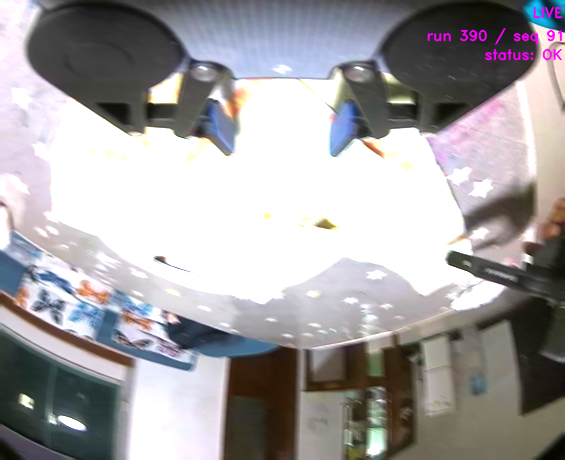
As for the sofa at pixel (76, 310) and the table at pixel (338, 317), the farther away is the sofa.
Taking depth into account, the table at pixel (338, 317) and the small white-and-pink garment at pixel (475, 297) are 28.9 cm apart.
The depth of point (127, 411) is 130.4 cm.
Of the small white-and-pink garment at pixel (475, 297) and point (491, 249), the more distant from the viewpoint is the small white-and-pink garment at pixel (475, 297).
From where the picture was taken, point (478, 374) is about 280.7 cm away.
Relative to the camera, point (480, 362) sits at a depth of 290.0 cm.
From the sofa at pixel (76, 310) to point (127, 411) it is 90.7 cm.
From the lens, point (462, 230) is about 25.8 cm away.
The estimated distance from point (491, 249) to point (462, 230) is 11.3 cm.
